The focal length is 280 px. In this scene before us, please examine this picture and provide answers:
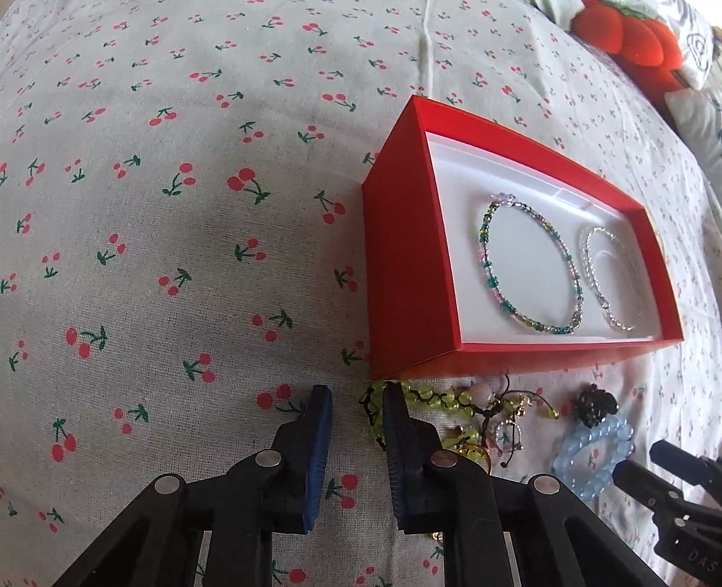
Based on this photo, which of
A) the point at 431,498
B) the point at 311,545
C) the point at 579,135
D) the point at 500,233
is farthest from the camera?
the point at 579,135

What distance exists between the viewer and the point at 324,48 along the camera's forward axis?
171mm

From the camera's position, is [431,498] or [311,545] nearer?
[431,498]

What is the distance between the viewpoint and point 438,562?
107 millimetres

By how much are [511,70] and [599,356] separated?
0.281m

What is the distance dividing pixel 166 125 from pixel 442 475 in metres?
0.180

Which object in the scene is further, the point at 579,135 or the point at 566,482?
the point at 579,135

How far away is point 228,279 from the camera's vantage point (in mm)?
117

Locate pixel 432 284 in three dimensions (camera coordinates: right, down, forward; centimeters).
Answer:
(1.9, -0.5, 8.8)

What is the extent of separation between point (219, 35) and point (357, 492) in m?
0.272

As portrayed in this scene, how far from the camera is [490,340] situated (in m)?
0.104

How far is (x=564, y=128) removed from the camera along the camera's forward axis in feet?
0.725

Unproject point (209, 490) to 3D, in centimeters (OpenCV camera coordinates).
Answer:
(-3.8, 4.7, 6.7)

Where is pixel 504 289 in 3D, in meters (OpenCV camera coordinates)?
(0.053, -0.005, 0.114)

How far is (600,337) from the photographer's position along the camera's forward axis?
0.420 feet

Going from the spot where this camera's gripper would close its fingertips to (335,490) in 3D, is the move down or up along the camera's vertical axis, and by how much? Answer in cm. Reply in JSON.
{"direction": "down", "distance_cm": 3.4}

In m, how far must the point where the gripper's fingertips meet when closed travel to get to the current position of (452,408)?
0.041

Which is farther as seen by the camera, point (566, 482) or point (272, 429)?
point (566, 482)

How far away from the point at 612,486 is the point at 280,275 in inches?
9.14

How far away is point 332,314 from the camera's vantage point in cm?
12.7

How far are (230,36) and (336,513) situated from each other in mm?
272

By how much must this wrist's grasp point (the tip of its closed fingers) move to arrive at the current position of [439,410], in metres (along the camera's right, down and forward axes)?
(0.033, 0.010, 0.001)

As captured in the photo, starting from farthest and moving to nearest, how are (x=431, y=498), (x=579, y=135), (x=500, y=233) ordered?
(x=579, y=135) > (x=500, y=233) > (x=431, y=498)

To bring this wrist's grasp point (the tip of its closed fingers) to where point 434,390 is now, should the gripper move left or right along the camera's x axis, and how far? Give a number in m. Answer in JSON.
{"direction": "right", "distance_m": 0.031}

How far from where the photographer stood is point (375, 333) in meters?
0.124

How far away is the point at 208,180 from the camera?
12.3 cm

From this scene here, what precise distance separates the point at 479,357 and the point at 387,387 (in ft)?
0.129
